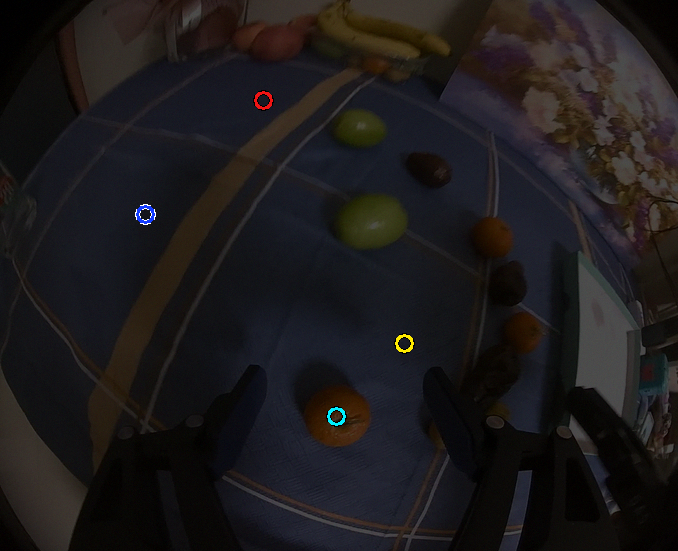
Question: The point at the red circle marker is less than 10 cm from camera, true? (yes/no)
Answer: No

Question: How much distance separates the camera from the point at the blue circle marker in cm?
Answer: The point at the blue circle marker lies at roughly 15.7 cm from the camera.

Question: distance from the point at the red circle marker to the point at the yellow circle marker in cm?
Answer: Going straight from the point at the red circle marker to the point at the yellow circle marker covers 28.8 cm.

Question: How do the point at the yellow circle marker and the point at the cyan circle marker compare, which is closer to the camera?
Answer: Of the point at the yellow circle marker and the point at the cyan circle marker, nearest the camera position is the point at the cyan circle marker.

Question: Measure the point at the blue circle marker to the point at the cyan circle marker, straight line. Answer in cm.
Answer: In the real scene, the point at the blue circle marker and the point at the cyan circle marker are separated by 20.4 cm, point to point.

